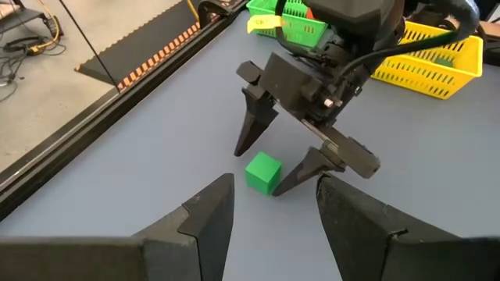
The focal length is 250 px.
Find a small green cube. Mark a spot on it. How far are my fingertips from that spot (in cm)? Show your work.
Where the fingertips would meet: at (275, 187), depth ~ 11.0 cm
Small green cube: at (263, 172), depth ~ 27.1 cm
Forward = object depth - fingertip depth = 27.1 - 11.0 = 16.1 cm
Right of the fingertips ~ 0.2 cm
Down from the fingertips ~ 1.2 cm
Distance = sqrt(forward**2 + right**2 + down**2) = sqrt(16.1**2 + 0.2**2 + 1.2**2) = 16.1 cm
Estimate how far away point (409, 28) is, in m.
0.42
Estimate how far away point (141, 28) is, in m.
2.31
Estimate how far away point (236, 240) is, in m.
0.25
